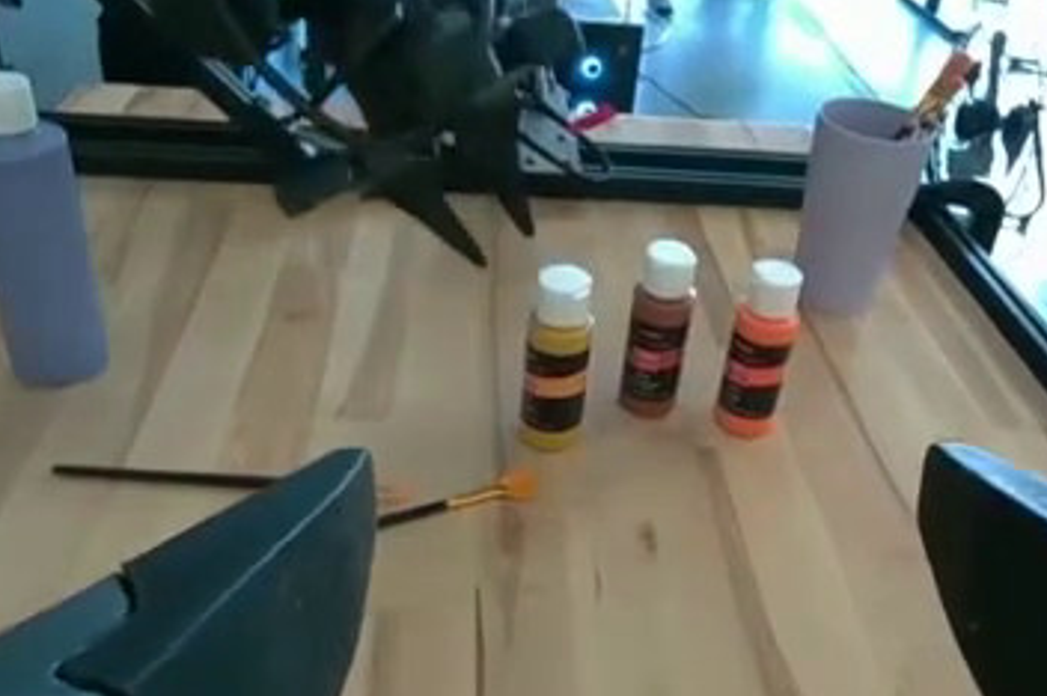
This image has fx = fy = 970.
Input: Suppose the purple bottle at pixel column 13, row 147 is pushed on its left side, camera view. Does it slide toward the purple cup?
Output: yes
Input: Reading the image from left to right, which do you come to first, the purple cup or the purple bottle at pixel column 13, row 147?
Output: the purple bottle
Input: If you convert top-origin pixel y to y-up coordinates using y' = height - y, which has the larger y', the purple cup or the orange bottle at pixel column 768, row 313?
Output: the purple cup
